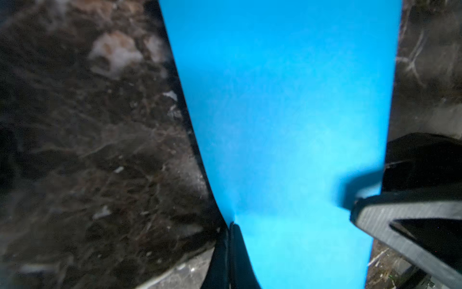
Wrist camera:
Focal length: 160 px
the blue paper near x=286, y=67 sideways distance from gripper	24 millimetres right.
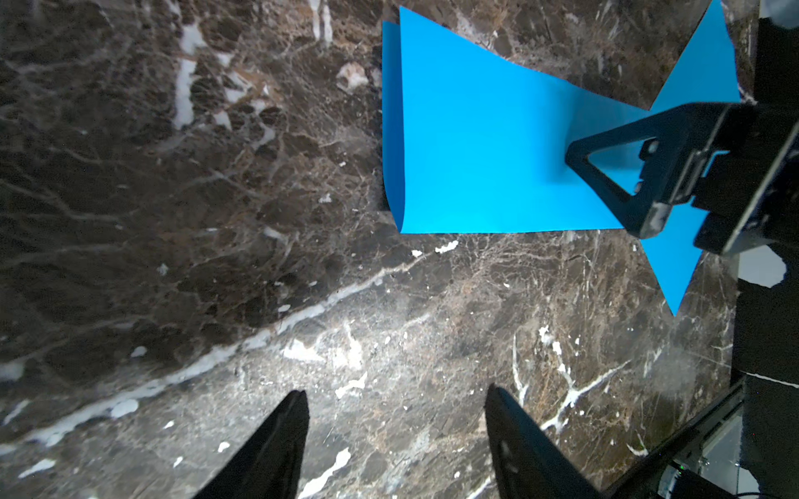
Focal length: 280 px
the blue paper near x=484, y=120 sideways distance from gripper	58 millimetres right.
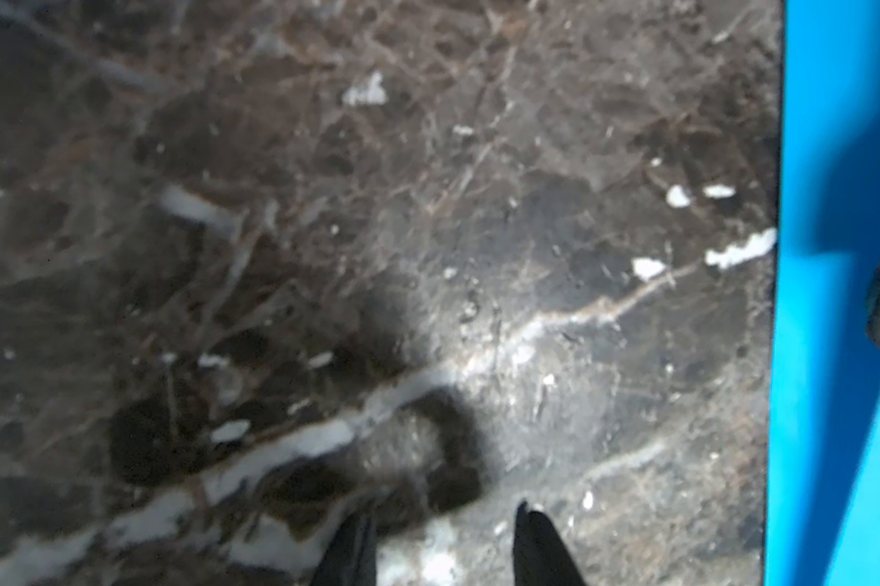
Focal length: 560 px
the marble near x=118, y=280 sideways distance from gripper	44 millimetres left.
